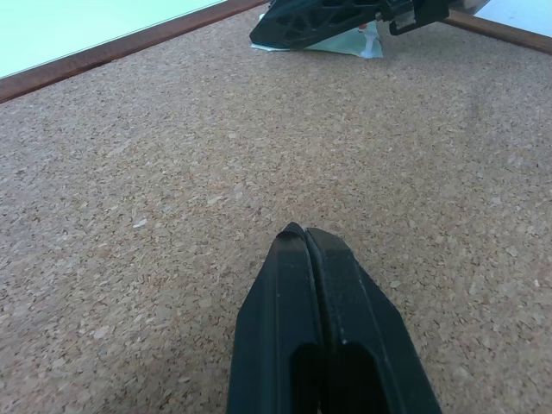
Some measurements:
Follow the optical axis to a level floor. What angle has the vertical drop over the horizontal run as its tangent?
50 deg

